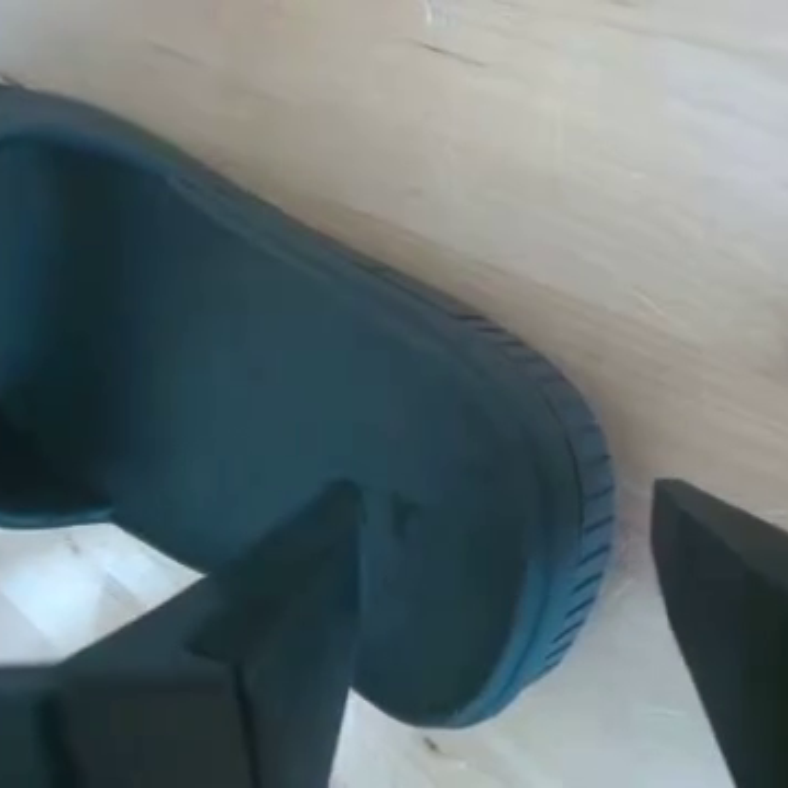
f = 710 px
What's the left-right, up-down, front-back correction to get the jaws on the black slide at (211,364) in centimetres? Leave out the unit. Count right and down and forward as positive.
[-7.2, 0.0, 7.1]
